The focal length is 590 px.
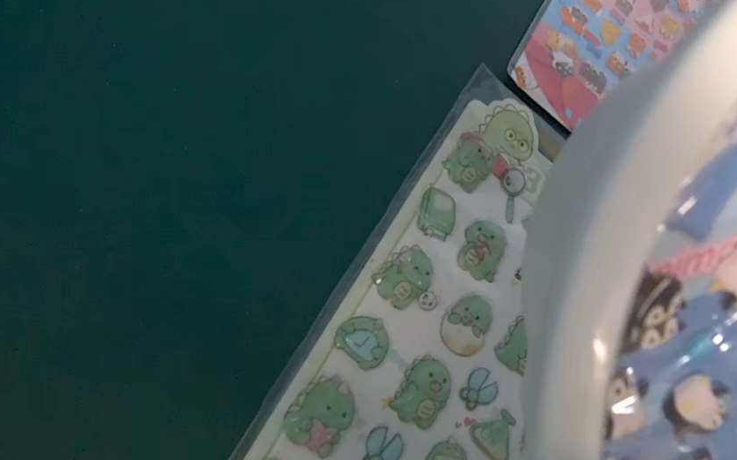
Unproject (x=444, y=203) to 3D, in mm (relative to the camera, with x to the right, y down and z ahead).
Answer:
(26, -8, 193)

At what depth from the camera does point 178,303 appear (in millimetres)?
174

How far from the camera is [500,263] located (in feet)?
0.632

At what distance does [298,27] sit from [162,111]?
1.76 inches

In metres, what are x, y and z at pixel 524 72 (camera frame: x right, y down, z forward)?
(0.057, -0.053, 0.209)

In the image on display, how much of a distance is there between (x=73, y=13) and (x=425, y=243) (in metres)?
0.108

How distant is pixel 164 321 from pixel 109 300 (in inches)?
0.51

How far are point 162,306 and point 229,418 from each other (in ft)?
0.103

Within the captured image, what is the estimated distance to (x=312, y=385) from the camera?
17.5cm

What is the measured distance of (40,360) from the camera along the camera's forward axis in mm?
167

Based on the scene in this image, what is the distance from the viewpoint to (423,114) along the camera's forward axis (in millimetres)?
198

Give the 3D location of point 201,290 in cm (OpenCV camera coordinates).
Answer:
(-4.0, 1.4, 17.6)

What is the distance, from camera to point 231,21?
0.630ft

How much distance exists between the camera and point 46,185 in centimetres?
17.5

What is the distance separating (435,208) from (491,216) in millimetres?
20

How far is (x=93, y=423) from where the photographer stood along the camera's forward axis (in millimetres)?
166

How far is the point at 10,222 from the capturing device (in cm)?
17.2

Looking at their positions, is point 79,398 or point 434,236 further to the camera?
point 434,236

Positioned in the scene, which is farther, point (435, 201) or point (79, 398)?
point (435, 201)
